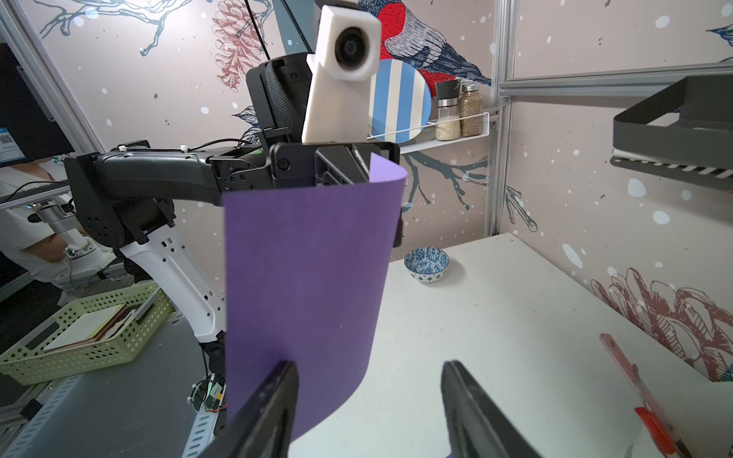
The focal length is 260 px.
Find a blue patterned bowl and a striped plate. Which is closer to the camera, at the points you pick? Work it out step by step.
Blue patterned bowl: pixel (426, 261), depth ≈ 74.8 cm
Striped plate: pixel (401, 92), depth ≈ 66.1 cm
Comparison: 66.1 < 74.8
Closer to the camera: striped plate
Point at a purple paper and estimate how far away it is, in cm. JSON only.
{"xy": [281, 326], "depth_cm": 8.5}
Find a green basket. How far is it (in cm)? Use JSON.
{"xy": [77, 360], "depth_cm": 60.9}
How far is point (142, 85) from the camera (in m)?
0.568
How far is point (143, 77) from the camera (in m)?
0.563
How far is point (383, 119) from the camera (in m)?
0.656
